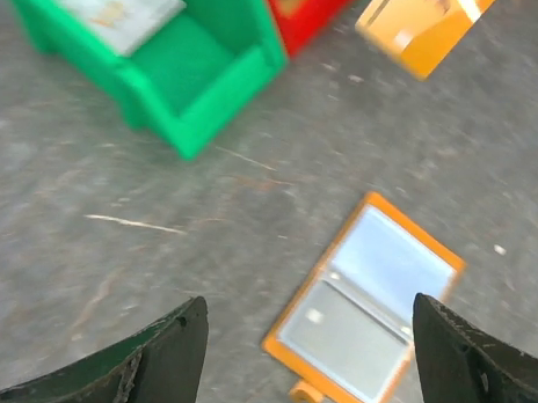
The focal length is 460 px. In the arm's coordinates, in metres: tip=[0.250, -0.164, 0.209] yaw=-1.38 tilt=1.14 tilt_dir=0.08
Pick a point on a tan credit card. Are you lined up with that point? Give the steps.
Tan credit card: pixel (420, 12)
Going straight down, the gripper lands at: (248, 346)
Offset right in the picture ≈ 0.078 m
Offset up in the picture ≈ 0.184 m
Picture right, in the arm's axes = (cos(yaw), sin(yaw)) = (cos(-1.38), sin(-1.38)) = (0.190, -0.982)
Picture up, in the arm's axes = (-sin(yaw), cos(yaw)) = (0.982, 0.190)
Move = offset right · picture right + offset up · picture up = 0.078 · (0.190, -0.982) + 0.184 · (0.982, 0.190) = (0.196, -0.042) m
New position = tip + move = (0.250, -0.164) + (0.196, -0.042) = (0.446, -0.206) m
Length of the move = √(0.196² + (-0.042)²) = 0.200 m
Lined up (within 0.02 m)? 0.200 ≥ 0.02, so no
